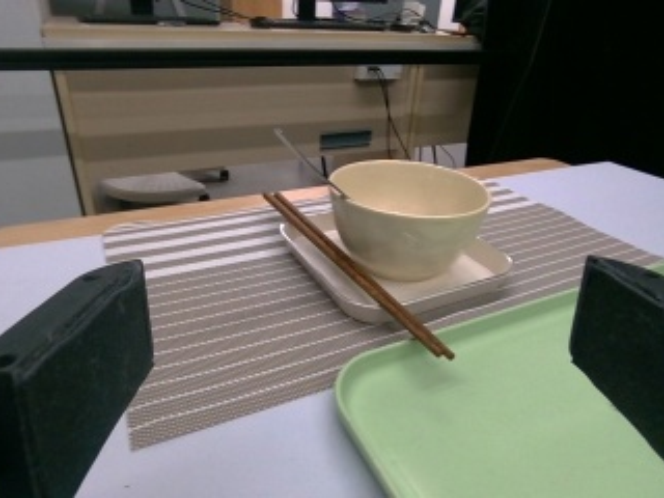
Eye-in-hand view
Teleop here, how wide is the cream bowl so I can set the jaws (inches)? Answer in a sentence.
I'd put it at 3.9 in.
How far away from the viewer does the cream bowl sit (inches)? Answer in a sentence.
Its depth is about 15.3 in.
Judging from the image, how far is the green tray at (492,424) from the cream bowl at (418,191) (inches)? Answer in a sentence.
That's roughly 8.5 in.
Which is nearer in depth, the square cream plate at (476,262) or the striped placemat? Tell me briefly.
Going with the striped placemat.
